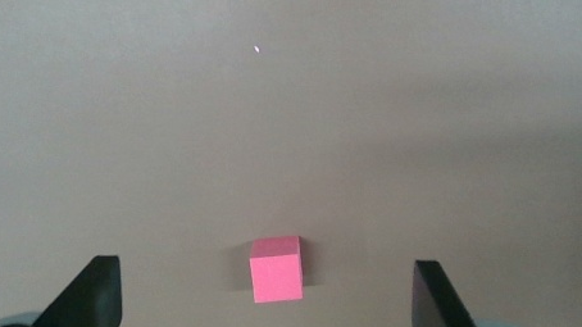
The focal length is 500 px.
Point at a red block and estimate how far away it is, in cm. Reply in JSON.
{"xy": [276, 269], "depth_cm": 61.6}
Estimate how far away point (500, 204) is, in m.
0.665
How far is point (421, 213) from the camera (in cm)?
66.5
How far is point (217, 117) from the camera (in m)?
0.645
